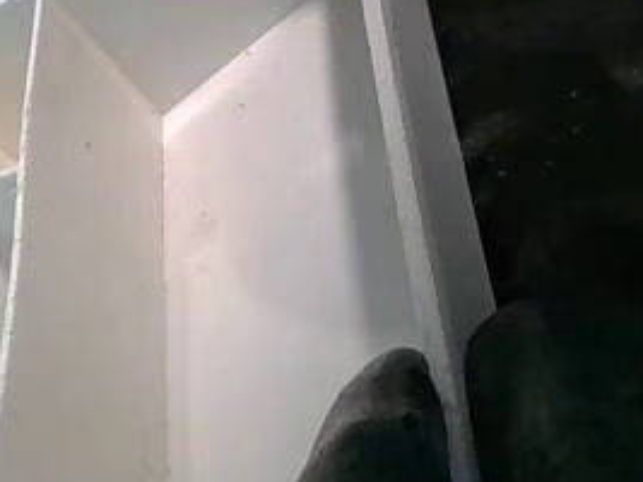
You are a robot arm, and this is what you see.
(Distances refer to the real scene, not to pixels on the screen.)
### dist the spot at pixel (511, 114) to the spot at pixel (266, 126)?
0.041 meters

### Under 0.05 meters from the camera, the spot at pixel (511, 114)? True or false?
false

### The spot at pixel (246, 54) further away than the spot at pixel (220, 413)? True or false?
true

